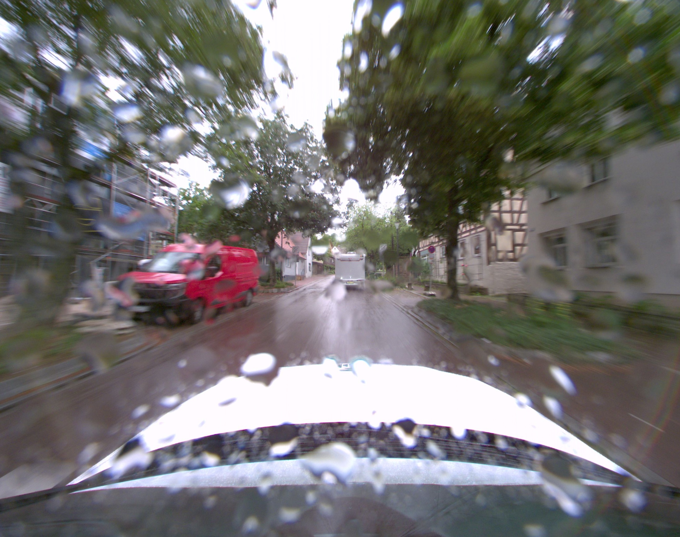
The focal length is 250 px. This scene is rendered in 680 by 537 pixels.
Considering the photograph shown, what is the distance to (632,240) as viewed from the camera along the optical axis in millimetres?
6992

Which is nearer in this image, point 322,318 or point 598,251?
point 322,318

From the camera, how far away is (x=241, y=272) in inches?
396

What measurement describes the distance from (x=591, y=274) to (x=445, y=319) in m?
5.75

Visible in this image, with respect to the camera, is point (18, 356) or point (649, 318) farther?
point (649, 318)

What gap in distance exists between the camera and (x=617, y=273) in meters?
7.39

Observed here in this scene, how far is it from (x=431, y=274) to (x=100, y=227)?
22159mm

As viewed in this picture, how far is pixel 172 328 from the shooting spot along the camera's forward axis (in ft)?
22.2

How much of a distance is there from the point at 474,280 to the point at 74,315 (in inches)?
646

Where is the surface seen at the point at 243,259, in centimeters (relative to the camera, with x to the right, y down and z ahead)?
(-410, -29, 1027)

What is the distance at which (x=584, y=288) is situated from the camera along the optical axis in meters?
8.32

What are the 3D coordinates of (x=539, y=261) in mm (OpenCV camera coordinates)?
(7777, -213, 10177)

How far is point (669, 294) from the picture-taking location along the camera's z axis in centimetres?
626

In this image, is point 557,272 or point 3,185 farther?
point 557,272

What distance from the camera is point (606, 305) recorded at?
717cm

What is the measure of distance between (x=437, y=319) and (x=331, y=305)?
5.00 meters

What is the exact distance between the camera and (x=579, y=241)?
856cm

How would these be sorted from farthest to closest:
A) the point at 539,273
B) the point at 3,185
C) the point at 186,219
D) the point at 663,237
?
the point at 186,219
the point at 539,273
the point at 663,237
the point at 3,185

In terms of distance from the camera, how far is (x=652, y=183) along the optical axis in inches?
260

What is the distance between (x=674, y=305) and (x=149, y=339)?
482 inches

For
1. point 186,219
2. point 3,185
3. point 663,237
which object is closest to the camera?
point 3,185

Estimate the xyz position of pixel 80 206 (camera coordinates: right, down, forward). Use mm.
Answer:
(-5407, -1227, 5203)

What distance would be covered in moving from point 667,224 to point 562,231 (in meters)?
2.92
